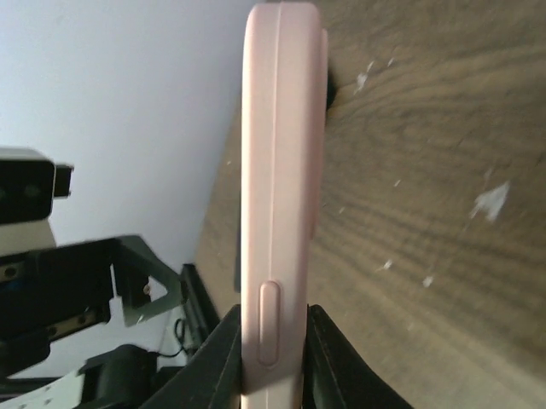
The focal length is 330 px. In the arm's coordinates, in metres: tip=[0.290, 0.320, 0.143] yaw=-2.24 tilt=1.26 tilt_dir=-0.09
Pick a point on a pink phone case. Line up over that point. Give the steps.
Pink phone case: pixel (285, 61)
Where the gripper would land: (520, 345)
Error right in the image ~ 0.053 m, after correcting for the viewing angle (in raw pixels, the point is left of the landing spot)
Error up in the image ~ 0.036 m
Image right, in the arm's axes = (cos(yaw), sin(yaw)) = (cos(-2.24), sin(-2.24)) = (-0.620, -0.784)
Image up, in the arm's axes = (-sin(yaw), cos(yaw)) = (0.784, -0.620)
Move = error right * image right + error up * image up = 0.053 * (-0.620, -0.784) + 0.036 * (0.784, -0.620) = (-0.005, -0.064) m
New position = tip + move = (0.290, 0.320) + (-0.005, -0.064) = (0.285, 0.256) m
Distance to move = sqrt((-0.005)**2 + (-0.064)**2) = 0.064 m
Lined up before the move (within 0.02 m)? 0.064 >= 0.02, so no
